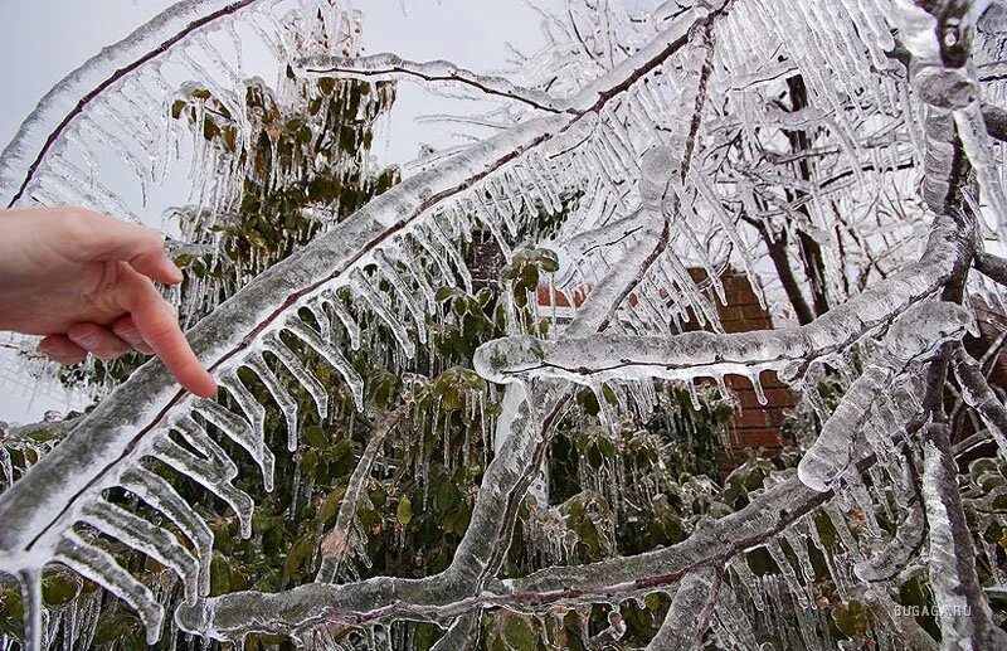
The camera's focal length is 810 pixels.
length (the frozen twig at <426, 74>) (centimeters) = 30.1
straight-line distance the frozen twig at <426, 74> to the ice-covered branch at <530, 587> (centimeters) = 55.4
the ice-covered branch at <530, 587> overall length (centimeters) = 74.1
